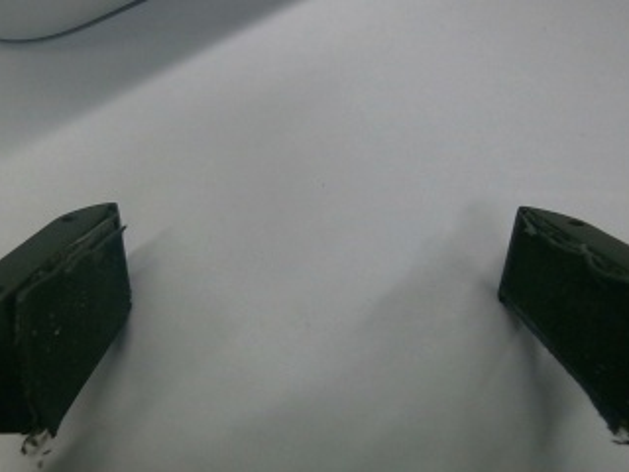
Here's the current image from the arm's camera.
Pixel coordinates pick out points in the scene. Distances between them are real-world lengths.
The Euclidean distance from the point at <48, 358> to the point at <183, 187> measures 5.7 centimeters.
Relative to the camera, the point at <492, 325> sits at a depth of 10.0 centimeters.
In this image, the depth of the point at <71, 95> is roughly 11.7 centimeters.
